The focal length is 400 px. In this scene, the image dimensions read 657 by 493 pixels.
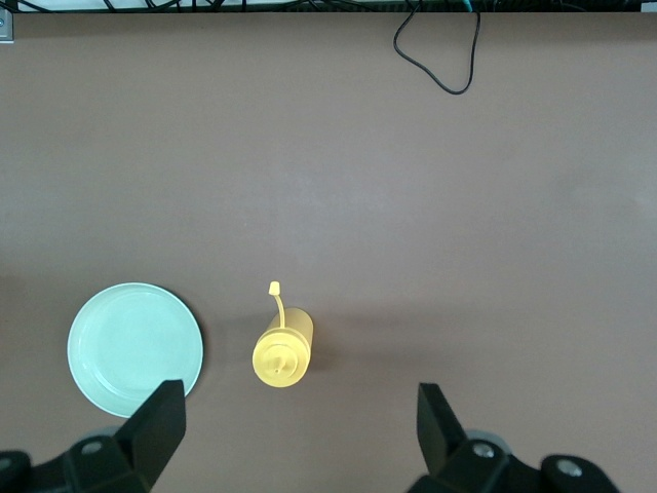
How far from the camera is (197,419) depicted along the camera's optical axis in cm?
59.9

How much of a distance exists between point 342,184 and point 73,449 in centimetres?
52.0

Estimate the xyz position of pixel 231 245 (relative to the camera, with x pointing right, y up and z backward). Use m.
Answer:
(-0.149, 0.003, -0.597)

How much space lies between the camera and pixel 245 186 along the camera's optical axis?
1.956ft

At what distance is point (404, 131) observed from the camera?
595 mm

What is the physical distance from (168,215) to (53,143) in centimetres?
20.8

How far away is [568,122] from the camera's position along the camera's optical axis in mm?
593

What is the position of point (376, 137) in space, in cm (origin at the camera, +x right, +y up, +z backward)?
(6.8, 16.6, -59.5)

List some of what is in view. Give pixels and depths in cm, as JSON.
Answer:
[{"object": "mint-green plate", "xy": [134, 348], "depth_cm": 59.1}, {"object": "yellow squeeze bottle", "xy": [282, 350], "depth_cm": 42.5}]

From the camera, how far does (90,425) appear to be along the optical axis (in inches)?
23.60

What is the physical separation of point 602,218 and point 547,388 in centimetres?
27.0

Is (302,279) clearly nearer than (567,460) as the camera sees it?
No

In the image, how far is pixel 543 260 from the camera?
0.59 metres

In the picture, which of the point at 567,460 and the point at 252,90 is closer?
the point at 567,460

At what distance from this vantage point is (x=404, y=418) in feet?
1.95

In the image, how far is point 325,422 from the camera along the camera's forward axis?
59.7 centimetres

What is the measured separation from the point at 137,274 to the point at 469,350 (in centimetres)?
51.4
